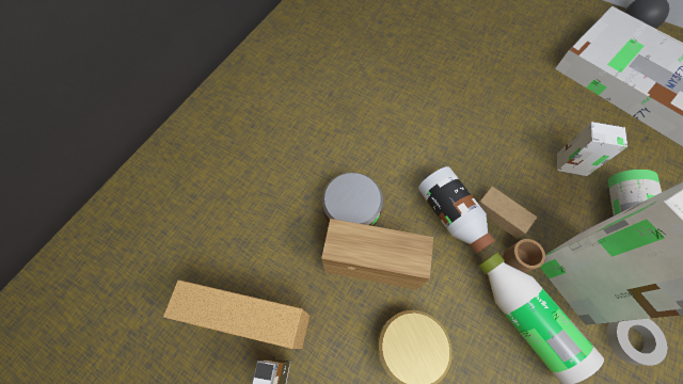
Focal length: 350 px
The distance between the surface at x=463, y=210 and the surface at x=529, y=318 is 0.14 m.
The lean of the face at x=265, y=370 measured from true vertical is 90 degrees.
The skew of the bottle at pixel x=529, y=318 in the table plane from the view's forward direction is 32 degrees.
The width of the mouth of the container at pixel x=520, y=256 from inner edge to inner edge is 0.03 m.
